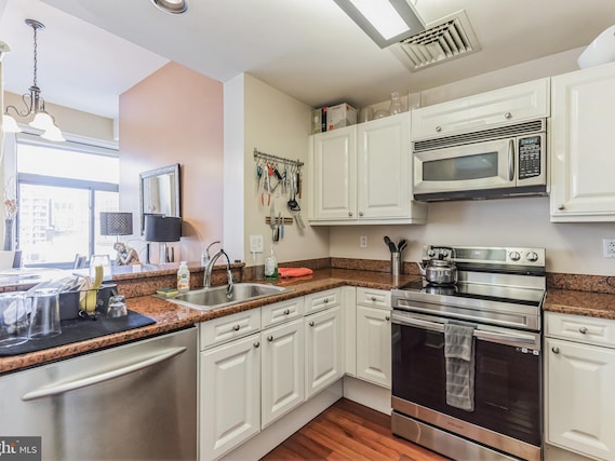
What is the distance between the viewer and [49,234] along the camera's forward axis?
4.11m

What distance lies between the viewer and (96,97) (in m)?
3.79

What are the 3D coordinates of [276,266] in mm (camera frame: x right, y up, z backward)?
(-232, -268, -2361)

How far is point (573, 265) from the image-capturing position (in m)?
1.91

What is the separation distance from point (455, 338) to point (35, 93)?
12.0 ft

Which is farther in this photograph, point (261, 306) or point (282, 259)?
point (282, 259)

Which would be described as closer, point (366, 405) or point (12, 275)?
point (12, 275)

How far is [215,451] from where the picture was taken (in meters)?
1.45

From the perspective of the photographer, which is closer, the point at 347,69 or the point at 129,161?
the point at 347,69

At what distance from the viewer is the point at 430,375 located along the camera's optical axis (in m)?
1.78

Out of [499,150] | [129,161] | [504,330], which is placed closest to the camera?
[504,330]

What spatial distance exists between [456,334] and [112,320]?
1.64 metres

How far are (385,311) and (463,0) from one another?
175 cm

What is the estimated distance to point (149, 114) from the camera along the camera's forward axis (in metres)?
3.44

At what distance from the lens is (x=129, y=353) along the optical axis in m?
1.15

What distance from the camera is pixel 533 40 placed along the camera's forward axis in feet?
6.02

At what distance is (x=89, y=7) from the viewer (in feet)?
5.10

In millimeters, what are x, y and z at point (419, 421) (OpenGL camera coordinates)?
(657, -1118, -1831)

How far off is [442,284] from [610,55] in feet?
4.88

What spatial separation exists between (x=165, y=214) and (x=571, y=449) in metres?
3.39

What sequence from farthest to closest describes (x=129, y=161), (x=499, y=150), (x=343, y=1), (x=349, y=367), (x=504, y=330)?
(x=129, y=161)
(x=349, y=367)
(x=499, y=150)
(x=504, y=330)
(x=343, y=1)

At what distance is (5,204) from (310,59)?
289 cm

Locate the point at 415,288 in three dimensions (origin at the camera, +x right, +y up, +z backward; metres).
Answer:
(0.67, -0.36, -1.94)
